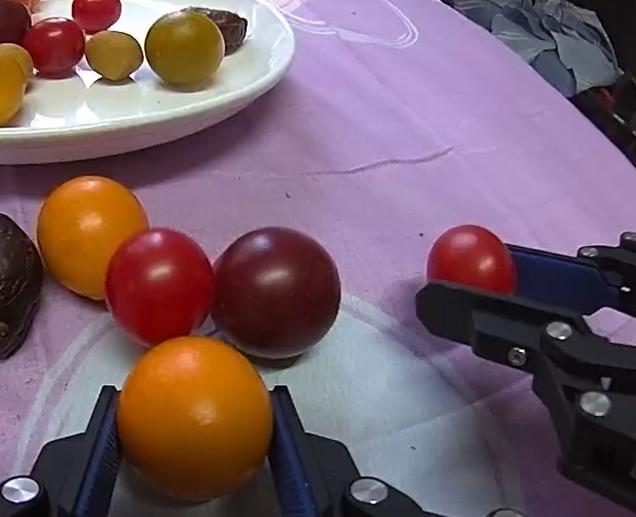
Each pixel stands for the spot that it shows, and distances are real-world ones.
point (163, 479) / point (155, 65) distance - 18.9 cm
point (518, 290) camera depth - 16.2 cm
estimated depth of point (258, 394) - 10.3 cm
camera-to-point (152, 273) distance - 11.0 cm
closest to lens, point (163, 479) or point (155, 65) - point (163, 479)
